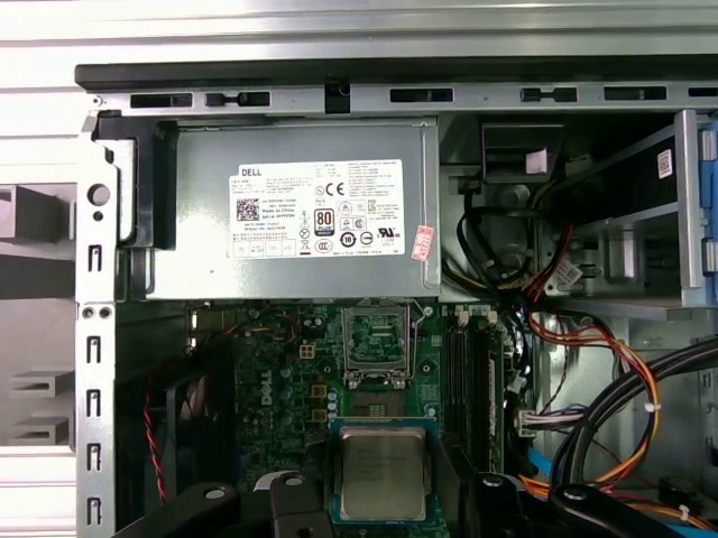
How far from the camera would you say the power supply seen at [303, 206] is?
About 7.8 inches.
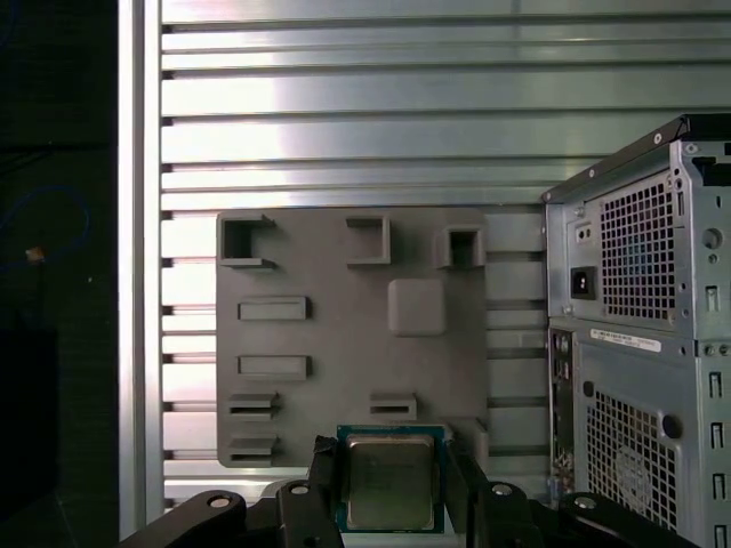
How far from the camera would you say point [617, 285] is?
About 11.2 inches.
